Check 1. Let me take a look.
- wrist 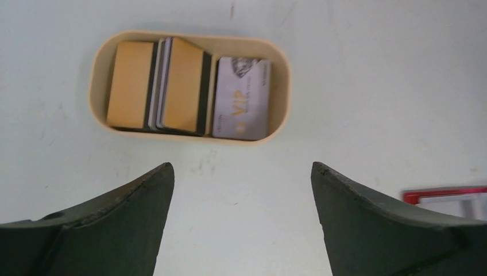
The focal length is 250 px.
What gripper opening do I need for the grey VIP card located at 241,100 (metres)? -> 0.055
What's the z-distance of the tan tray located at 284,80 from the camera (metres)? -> 0.236
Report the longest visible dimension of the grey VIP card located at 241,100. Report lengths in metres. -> 0.087
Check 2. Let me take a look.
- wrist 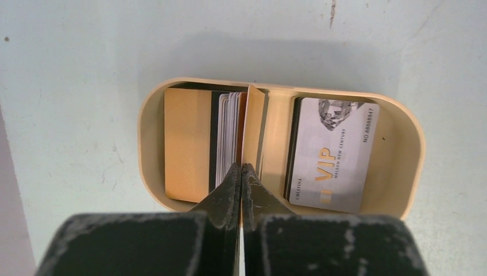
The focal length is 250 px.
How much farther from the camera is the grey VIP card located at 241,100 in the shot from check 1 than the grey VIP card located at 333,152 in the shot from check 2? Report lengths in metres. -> 0.078
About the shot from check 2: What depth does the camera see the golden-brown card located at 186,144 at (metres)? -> 0.180
